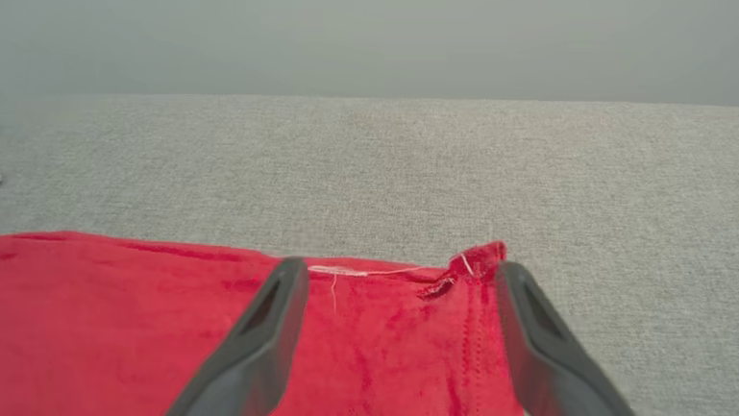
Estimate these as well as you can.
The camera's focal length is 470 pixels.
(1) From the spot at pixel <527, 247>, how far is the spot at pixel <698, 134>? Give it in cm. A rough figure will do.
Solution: 16 cm
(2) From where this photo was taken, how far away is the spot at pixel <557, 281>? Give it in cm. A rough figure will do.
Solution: The camera is 20 cm from the spot at pixel <557, 281>.
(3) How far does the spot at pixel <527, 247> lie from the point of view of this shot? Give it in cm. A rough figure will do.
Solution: Roughly 21 cm from the viewpoint.
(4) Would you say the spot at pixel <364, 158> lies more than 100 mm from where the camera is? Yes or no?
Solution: yes
